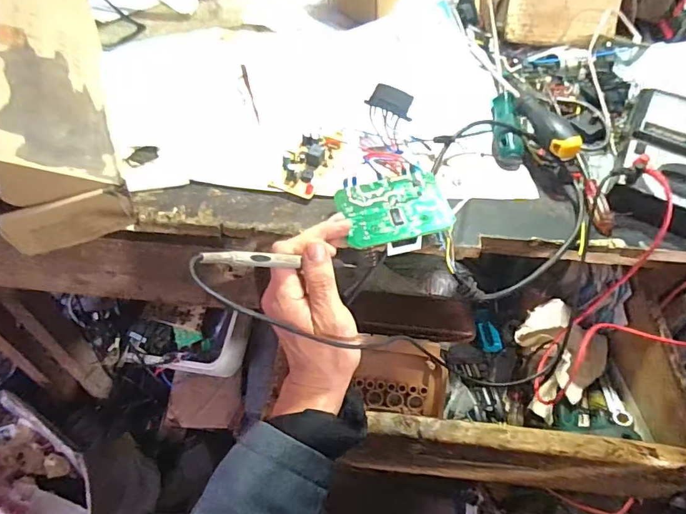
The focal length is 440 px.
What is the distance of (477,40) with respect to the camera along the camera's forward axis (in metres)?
0.633

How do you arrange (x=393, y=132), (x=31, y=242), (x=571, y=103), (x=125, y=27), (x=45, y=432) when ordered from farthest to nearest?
(x=45, y=432)
(x=125, y=27)
(x=571, y=103)
(x=393, y=132)
(x=31, y=242)

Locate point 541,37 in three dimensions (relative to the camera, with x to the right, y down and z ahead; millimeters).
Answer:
(258, -289, 589)

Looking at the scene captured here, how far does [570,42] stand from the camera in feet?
1.917

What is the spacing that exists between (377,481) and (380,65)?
89.4 cm

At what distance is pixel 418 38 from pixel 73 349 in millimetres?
829

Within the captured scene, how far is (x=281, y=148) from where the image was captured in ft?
1.554

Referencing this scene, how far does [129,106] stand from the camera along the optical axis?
0.499 meters

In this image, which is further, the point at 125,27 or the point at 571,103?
the point at 125,27

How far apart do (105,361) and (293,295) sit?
775 mm

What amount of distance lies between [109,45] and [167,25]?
9.4cm

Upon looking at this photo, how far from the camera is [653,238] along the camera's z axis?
0.433 metres

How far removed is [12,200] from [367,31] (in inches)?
19.15

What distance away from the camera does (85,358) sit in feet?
2.881

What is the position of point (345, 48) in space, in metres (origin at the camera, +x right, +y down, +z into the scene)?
(0.001, -0.282, 0.588)

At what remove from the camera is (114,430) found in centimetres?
99.3

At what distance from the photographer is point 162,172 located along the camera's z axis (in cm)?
44.8

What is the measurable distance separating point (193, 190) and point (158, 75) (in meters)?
0.213

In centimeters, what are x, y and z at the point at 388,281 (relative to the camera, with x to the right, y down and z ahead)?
(5.4, 2.9, 55.9)

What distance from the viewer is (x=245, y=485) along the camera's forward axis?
12.97 inches

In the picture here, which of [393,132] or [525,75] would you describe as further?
[525,75]

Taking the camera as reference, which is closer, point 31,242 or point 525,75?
point 31,242

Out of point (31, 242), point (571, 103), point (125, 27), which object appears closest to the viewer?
point (31, 242)
